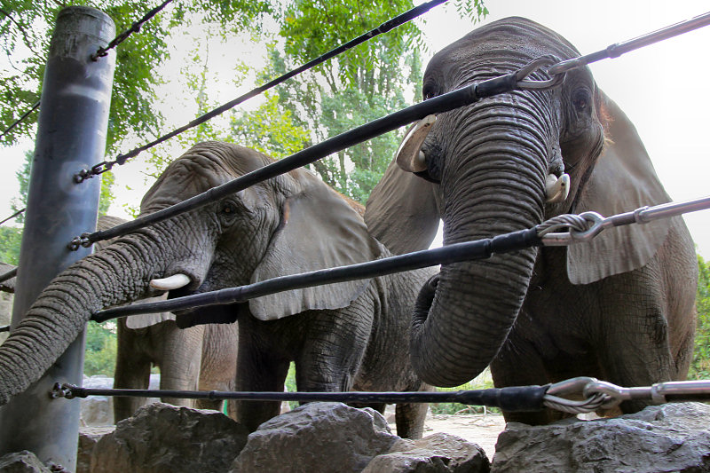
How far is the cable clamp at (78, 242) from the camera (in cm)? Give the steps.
Edges: (67, 248), (92, 242)
Physical size ≈ 8.3 cm
Size in the image = √((92 - 67)² + (248 - 242)²) = 26 px
Focal length ≈ 620 px
Depth = focal length × physical size / size in the image = 620 × 8.3 / 26 = 197.9 cm
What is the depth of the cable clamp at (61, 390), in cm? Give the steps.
Edges: (49, 394), (76, 396)
Physical size ≈ 8.1 cm
Size in the image = √((76 - 49)² + (396 - 394)²) = 27 px
Depth = focal length × physical size / size in the image = 620 × 8.1 / 27 = 186.0 cm
